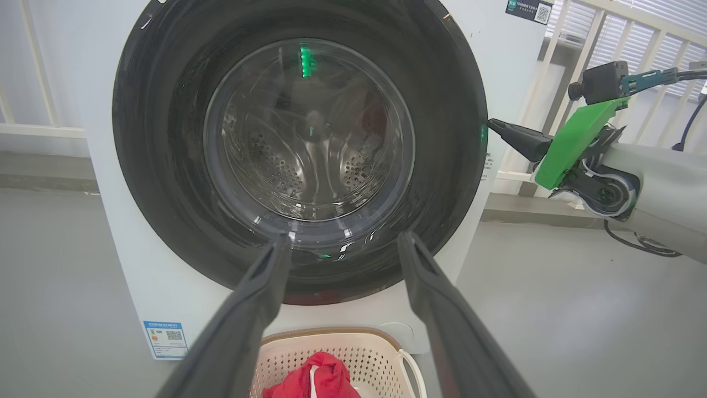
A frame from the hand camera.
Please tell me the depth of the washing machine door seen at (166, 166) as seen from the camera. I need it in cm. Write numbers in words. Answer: Thirty-five centimetres
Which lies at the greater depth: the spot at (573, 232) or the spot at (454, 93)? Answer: The spot at (573, 232)
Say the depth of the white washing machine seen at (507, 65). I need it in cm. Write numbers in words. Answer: Thirty-seven centimetres
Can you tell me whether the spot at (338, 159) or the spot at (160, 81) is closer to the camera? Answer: The spot at (160, 81)
